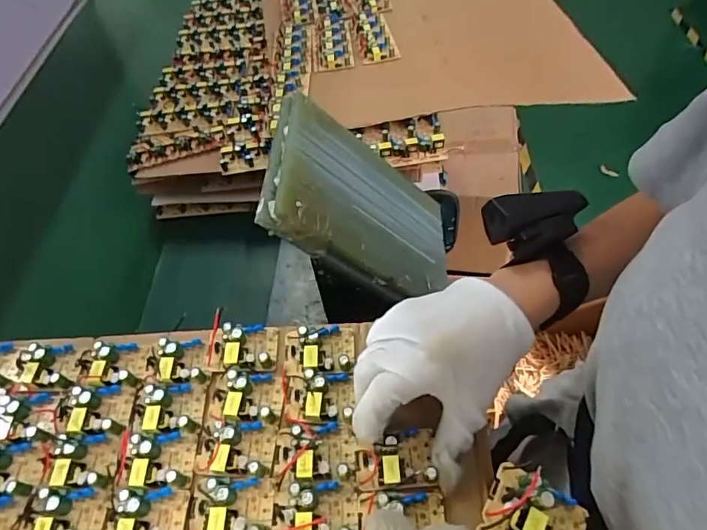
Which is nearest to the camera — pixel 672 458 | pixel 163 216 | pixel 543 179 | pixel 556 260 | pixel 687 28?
pixel 672 458

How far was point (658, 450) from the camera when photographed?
0.763 ft

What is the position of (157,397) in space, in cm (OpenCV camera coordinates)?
(-13.6, 9.2, 34.0)

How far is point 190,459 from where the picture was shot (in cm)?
32.4

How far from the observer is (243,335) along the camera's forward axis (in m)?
0.367

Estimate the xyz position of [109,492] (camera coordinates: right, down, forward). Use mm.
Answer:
(-159, 148, 317)

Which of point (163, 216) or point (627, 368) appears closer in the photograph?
point (627, 368)

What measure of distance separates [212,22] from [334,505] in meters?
0.840

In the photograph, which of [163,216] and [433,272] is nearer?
[433,272]

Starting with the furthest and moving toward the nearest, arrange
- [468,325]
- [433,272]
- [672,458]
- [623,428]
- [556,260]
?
1. [433,272]
2. [556,260]
3. [468,325]
4. [623,428]
5. [672,458]

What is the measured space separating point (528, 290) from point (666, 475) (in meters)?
0.131

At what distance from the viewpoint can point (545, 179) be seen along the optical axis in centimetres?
174.9

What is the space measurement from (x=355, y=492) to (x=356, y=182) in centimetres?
32.8

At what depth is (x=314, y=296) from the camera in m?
0.610

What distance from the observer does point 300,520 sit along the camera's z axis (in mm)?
284

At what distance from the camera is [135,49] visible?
54.19 inches

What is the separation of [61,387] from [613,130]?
1.977 meters

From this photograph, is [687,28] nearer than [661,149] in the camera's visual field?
No

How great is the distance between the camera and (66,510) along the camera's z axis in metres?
0.311

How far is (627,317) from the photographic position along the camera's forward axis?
9.89 inches

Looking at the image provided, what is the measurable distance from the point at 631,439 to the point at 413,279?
0.981 ft

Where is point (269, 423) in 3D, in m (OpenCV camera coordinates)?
(-0.057, 0.108, 0.331)

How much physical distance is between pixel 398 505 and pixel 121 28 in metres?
1.442
